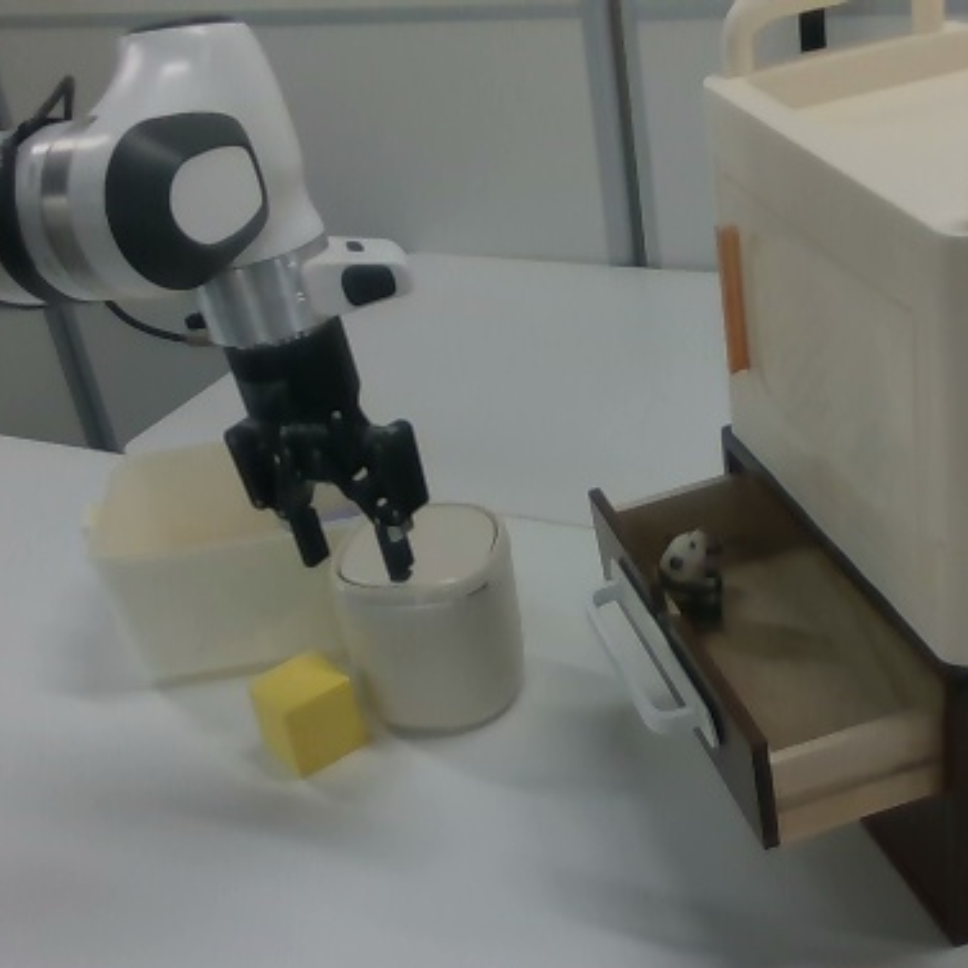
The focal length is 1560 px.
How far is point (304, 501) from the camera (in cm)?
104.9
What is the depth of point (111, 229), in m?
0.800
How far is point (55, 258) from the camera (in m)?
0.827
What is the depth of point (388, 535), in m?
1.006
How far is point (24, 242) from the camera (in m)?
0.829
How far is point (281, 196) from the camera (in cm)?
89.9
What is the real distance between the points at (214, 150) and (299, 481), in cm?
25.8
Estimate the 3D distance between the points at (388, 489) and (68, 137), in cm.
27.6
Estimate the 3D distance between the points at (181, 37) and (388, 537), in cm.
32.3
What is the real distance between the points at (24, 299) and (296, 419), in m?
0.170
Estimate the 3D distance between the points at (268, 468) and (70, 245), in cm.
25.3
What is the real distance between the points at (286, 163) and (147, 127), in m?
0.102
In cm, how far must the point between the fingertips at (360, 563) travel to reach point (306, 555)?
3.9
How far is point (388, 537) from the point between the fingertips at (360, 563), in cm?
4.9
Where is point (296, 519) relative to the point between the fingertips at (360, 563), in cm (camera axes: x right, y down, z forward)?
-4.3, -2.9, -0.3
